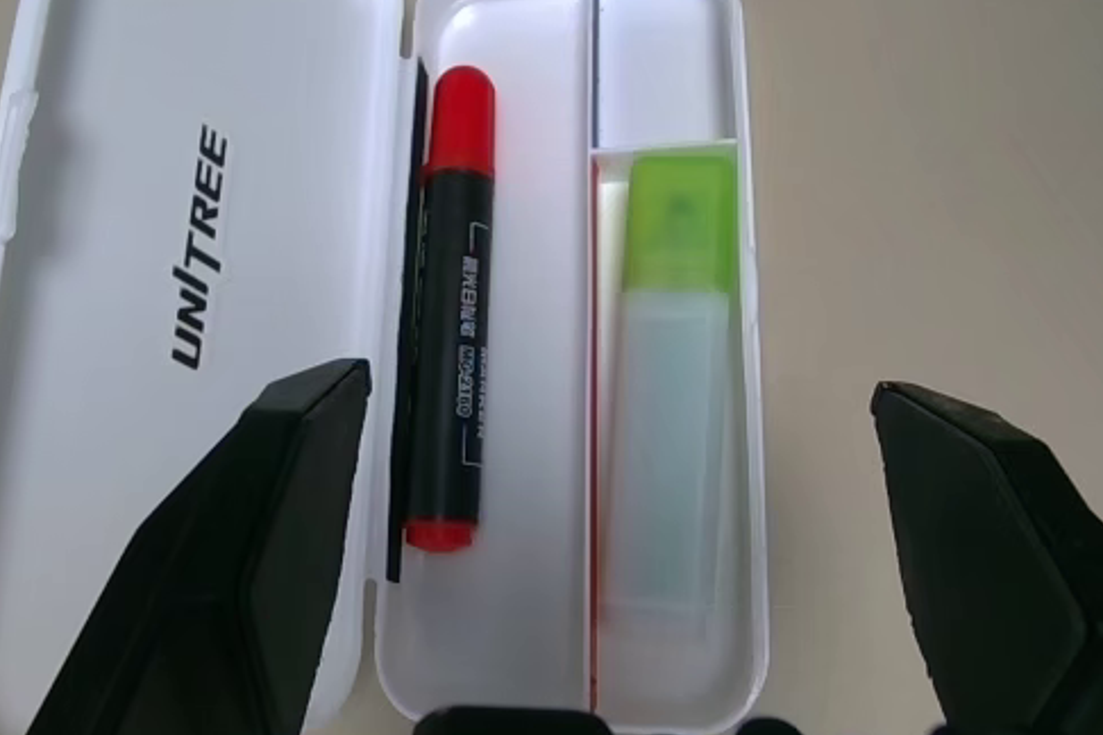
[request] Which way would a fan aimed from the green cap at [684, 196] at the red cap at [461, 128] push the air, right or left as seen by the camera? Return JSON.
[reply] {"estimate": "left"}
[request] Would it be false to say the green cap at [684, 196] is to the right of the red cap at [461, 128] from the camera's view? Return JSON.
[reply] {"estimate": "no"}
